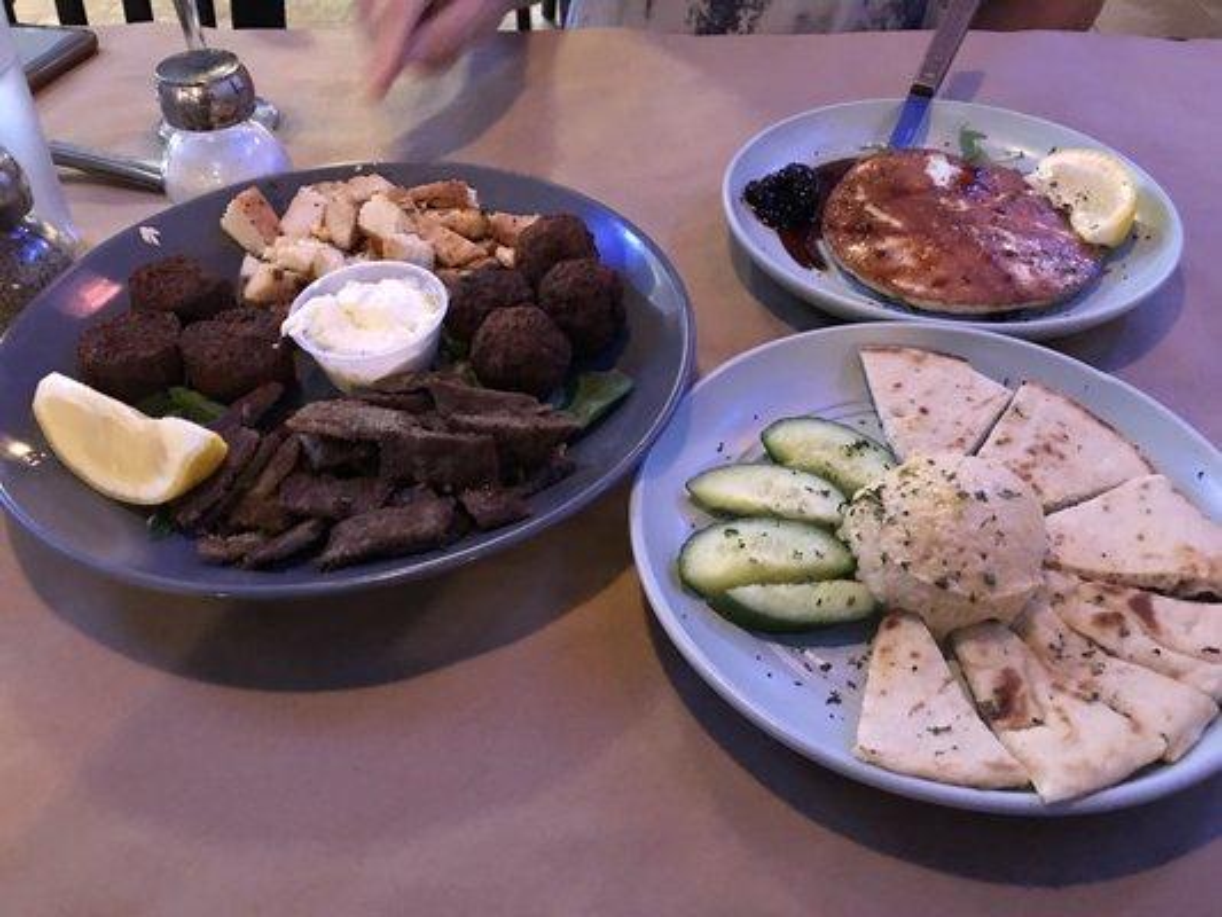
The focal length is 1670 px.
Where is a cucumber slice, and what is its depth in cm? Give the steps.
Pixel: (760, 555)
Opposite edges: (679, 560), (847, 551)
Span in pixels = √((847 − 679)² + (560 − 551)²) = 168 px
True span ≈ 6.4 cm
Depth = focal length × true span / span in pixels = 1670 × 6.4 / 168 = 63.6 cm
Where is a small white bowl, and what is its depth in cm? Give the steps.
Pixel: (374, 361)
Opposite edges: (317, 363), (441, 283)
Span in pixels = √((441 − 317)² + (363 − 283)²) = 148 px
True span ≈ 6.2 cm
Depth = focal length × true span / span in pixels = 1670 × 6.2 / 148 = 70.0 cm
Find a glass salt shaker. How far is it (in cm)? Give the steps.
Pixel: (212, 124)
Opposite edges: (191, 51), (230, 184)
Span in pixels = √((230 − 191)² + (184 − 51)²) = 139 px
True span ≈ 7.0 cm
Depth = focal length × true span / span in pixels = 1670 × 7.0 / 139 = 84.1 cm
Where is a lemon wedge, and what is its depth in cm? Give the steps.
Pixel: (124, 443)
Opposite edges: (35, 409), (207, 475)
Span in pixels = √((207 − 35)² + (475 − 409)²) = 184 px
True span ≈ 7.1 cm
Depth = focal length × true span / span in pixels = 1670 × 7.1 / 184 = 64.4 cm
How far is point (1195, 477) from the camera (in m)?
0.678
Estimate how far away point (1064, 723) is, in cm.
58.0
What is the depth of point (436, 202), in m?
0.808
